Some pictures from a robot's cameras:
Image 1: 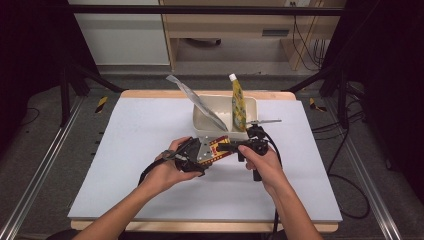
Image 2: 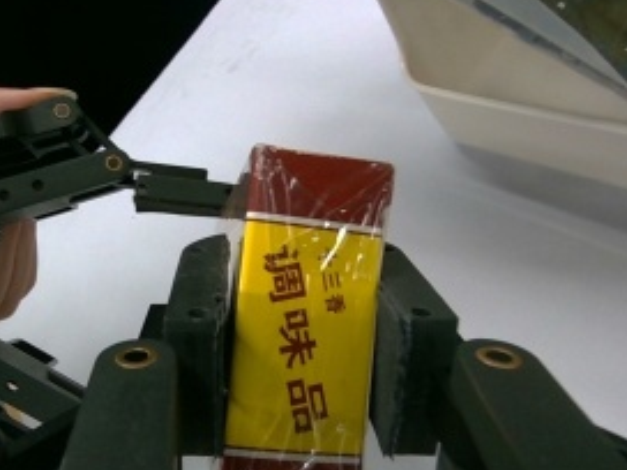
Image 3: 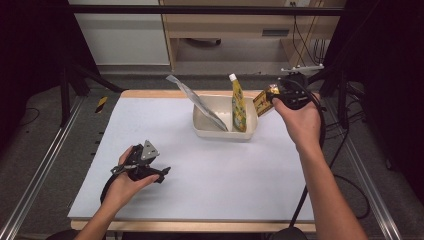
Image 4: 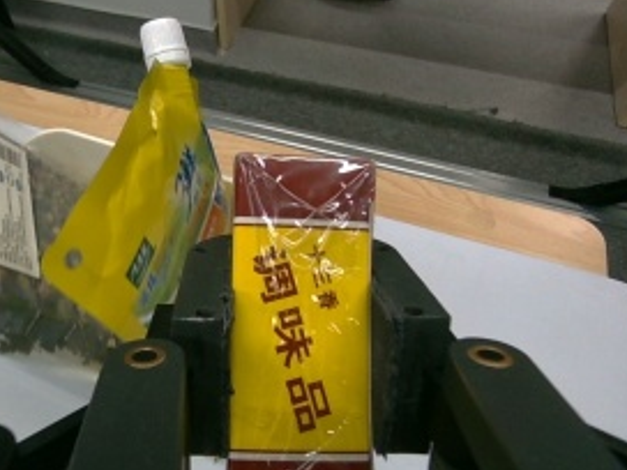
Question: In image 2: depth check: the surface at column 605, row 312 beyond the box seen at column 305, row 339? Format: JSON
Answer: {"answer": true}

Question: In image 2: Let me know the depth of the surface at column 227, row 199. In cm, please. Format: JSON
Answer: {"answer_cm": 15.4}

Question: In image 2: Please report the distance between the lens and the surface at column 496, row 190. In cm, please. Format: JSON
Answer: {"answer_cm": 24.0}

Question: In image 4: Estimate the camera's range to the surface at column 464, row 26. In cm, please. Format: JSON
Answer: {"answer_cm": 169.0}

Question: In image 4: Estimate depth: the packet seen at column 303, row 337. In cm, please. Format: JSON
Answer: {"answer_cm": 8.7}

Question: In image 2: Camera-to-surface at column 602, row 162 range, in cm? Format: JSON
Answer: {"answer_cm": 19.6}

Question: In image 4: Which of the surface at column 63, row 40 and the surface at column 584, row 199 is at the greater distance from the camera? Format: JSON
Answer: {"answer": "surface at column 63, row 40"}

